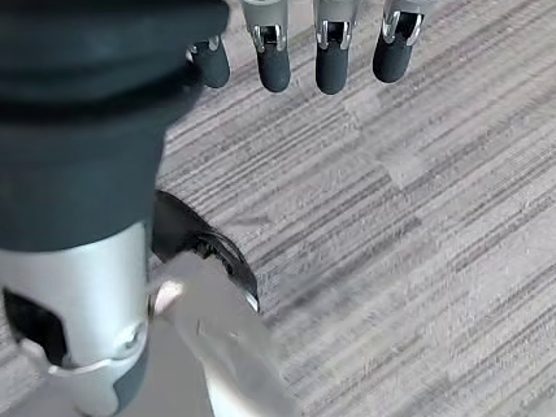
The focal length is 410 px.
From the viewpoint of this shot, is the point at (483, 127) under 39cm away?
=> no
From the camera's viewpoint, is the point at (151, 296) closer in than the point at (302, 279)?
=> yes
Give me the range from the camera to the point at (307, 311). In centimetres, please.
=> 49.5cm
